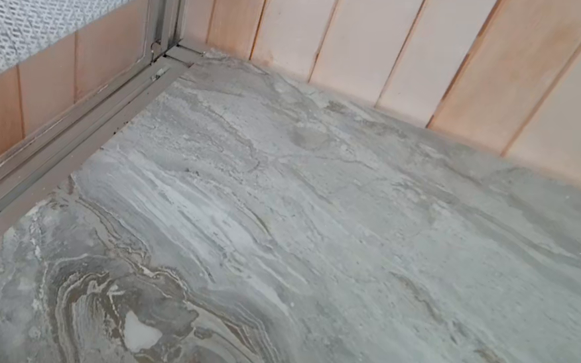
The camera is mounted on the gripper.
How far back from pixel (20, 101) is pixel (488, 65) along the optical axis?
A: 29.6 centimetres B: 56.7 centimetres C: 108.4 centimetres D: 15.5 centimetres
D
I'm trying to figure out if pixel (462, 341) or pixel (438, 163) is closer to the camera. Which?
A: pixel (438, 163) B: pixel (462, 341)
B
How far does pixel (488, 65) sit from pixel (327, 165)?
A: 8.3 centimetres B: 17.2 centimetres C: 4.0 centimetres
B
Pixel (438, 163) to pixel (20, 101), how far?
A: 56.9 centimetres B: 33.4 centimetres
B
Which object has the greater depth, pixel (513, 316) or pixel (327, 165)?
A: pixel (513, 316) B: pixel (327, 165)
B
